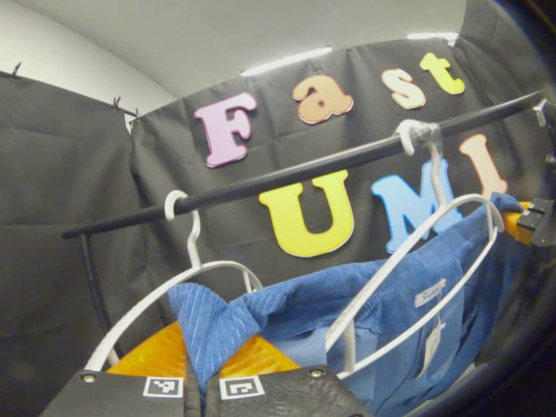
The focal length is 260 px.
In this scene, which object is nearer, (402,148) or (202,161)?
(402,148)

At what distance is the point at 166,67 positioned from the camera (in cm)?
222.6

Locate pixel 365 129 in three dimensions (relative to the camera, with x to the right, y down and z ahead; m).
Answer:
(0.375, -0.339, 0.929)

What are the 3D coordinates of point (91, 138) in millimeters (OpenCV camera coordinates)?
(-825, -356, 855)

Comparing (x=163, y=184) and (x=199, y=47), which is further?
(x=199, y=47)

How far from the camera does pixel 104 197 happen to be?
82.7 centimetres

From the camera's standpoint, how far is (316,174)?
22.8cm

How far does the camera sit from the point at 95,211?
76.6 cm

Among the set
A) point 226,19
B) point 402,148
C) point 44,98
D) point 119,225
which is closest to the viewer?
point 402,148

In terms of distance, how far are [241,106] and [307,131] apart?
1.073 feet

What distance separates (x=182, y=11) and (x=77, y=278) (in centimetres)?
247.2

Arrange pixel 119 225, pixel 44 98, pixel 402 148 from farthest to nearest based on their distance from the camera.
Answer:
pixel 44 98 → pixel 119 225 → pixel 402 148

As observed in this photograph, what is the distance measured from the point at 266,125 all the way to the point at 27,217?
997 millimetres

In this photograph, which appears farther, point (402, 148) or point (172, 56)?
point (172, 56)

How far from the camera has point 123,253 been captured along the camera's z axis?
82.2 centimetres

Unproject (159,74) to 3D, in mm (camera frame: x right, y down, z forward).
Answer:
(-1298, -1808, 2302)

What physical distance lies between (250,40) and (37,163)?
2.51 meters

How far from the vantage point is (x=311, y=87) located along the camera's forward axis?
3.245 ft

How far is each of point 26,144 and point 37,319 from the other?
0.72m

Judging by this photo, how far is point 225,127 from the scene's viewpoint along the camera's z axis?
1012 mm

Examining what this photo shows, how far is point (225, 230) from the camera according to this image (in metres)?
0.94

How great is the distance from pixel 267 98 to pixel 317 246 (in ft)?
2.40

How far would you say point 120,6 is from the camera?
1.13m
